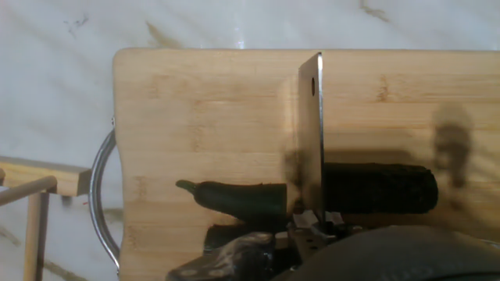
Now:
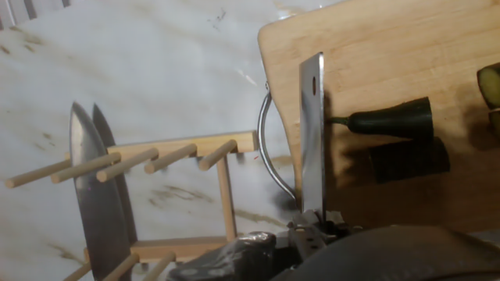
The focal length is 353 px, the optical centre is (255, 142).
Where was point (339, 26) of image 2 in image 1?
[210, 76]
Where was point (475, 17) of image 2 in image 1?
[358, 109]
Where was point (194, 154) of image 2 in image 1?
[1, 183]
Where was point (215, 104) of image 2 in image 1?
[49, 126]
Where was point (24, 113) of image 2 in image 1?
out of view
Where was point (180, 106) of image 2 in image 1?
[4, 116]
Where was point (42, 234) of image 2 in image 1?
out of view
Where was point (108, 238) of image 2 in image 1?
out of view
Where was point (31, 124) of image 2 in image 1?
out of view
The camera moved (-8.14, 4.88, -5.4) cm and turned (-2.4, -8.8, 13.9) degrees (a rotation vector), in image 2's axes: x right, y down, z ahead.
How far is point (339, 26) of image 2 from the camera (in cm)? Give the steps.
Match in image 1: (210, 76)
Lens distortion: small
Without the rotation = (210, 76) rotated by (2.4, 8.8, -13.9) degrees = (248, 68)
Shift in x = 248 - 339 = -91 px
Pixels from centre = 248 - 255 = -7 px
Depth = (focal length × move right - pixels from centre × move ahead) / shift = (353 × (-8.14) - (-7) × (-5.4)) / (-91) = (-2873.42 - 37.8) / (-91) = -2911.22 / (-91) = 32.0 cm
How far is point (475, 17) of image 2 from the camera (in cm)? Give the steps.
Match in image 1: (358, 109)
Lens distortion: small
Without the rotation = (358, 109) rotated by (2.4, 8.8, -13.9) degrees = (407, 60)
Shift in x = 407 - 475 = -68 px
Pixels from centre = 407 - 255 = 152 px
Depth = (focal length × move right - pixels from centre × move ahead) / shift = (353 × (-8.14) - 152 × (-5.4)) / (-68) = (-2873.42 - (-820.8)) / (-68) = -2052.62 / (-68) = 30.2 cm
